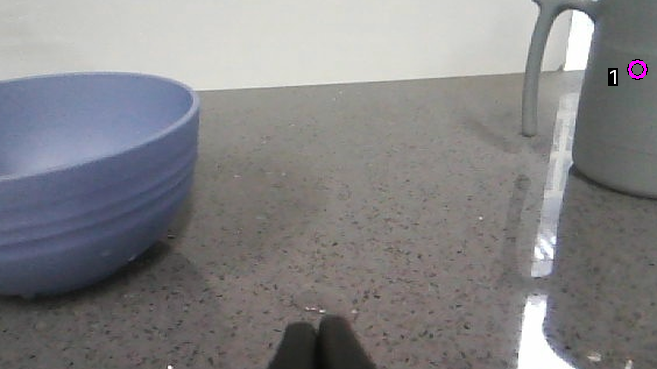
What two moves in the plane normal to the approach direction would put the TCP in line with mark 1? 16.8cm right; 3.3cm up
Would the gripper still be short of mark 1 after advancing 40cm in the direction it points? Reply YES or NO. NO
